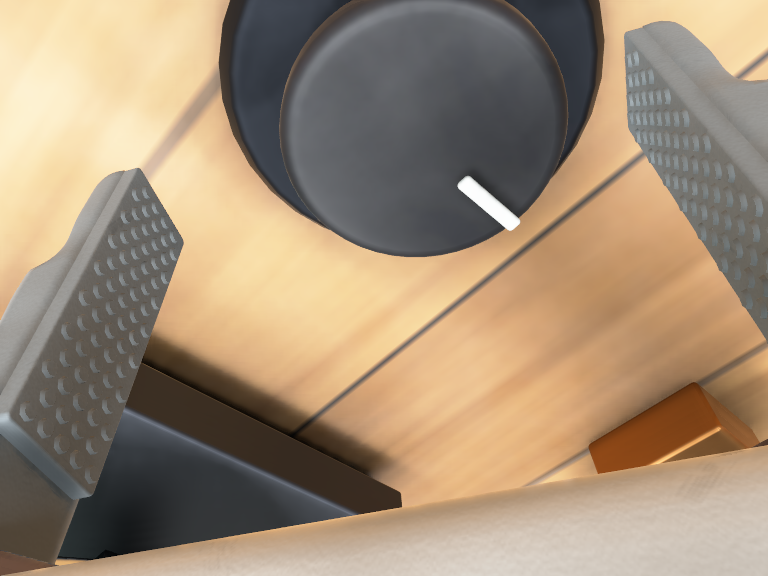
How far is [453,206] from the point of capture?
0.533 ft

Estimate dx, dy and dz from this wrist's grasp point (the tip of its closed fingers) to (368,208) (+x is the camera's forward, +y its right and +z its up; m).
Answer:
(0.019, -0.003, -0.011)

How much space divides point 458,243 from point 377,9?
0.062 meters

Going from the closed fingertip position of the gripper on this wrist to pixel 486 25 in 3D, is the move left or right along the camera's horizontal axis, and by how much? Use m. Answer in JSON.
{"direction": "right", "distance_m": 0.022}

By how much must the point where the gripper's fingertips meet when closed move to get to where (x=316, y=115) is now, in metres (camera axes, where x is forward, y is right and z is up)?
(0.003, -0.014, 0.008)

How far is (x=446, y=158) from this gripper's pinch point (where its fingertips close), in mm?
19

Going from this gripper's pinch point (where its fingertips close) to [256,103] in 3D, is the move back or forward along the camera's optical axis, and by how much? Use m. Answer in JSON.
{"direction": "forward", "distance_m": 0.029}

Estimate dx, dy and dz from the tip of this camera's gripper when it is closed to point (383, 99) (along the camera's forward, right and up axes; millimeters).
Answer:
(1, 1, 11)

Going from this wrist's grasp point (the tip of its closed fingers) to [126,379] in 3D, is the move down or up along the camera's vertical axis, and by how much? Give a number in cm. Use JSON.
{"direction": "down", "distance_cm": 4.8}

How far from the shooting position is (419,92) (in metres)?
0.144

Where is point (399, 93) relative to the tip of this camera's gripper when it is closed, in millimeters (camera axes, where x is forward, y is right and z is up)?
(0, 4, 12)

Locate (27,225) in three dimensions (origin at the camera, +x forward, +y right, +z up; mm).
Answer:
(206, -112, 20)

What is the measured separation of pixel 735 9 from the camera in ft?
0.575

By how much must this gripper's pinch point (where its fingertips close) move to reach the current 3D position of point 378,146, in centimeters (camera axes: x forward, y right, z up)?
(0.8, -0.1, 0.2)

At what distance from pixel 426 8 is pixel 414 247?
59 millimetres

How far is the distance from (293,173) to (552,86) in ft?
0.204

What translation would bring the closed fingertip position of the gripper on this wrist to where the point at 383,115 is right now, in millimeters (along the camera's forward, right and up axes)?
(3, 1, 8)

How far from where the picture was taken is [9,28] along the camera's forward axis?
16.9 centimetres

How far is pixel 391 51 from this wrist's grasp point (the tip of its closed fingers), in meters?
0.020

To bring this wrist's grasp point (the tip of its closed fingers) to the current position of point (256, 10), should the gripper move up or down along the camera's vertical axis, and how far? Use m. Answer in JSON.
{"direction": "up", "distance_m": 0.036}
